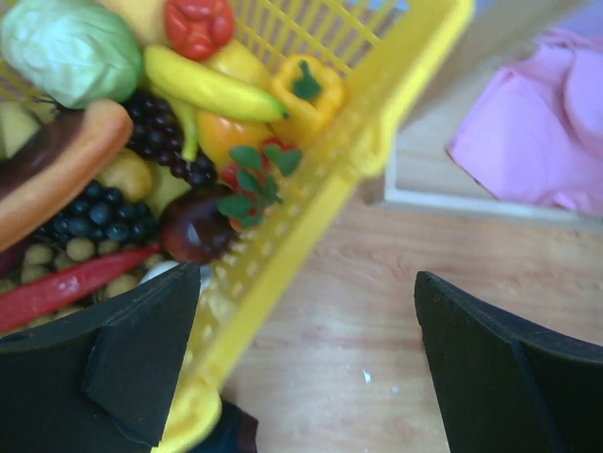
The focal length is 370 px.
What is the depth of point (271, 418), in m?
0.416
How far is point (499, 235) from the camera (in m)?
0.511
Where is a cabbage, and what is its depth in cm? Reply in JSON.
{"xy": [66, 47], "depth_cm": 27.7}
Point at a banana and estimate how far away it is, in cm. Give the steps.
Position in the image: (207, 85)
Edge pixels: (144, 62), (278, 119)
Apparent size = sqrt((278 - 144)**2 + (119 - 62)**2) = 146 px
Physical size ~ 13.5 cm
Distance = focal length * physical size / apparent size = 370 * 13.5 / 146 = 34.2 cm
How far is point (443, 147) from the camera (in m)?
0.496
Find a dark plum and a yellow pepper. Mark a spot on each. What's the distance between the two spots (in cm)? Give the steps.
Dark plum: at (194, 226), depth ~ 34.5 cm
Yellow pepper: at (307, 90), depth ~ 34.0 cm
Difference across the image ~ 16.5 cm
Depth difference = 34.5 - 34.0 = 0.5 cm
Total distance = sqrt(difference across the image**2 + depth difference**2) = sqrt(16.5**2 + 0.5**2) = 16.5 cm
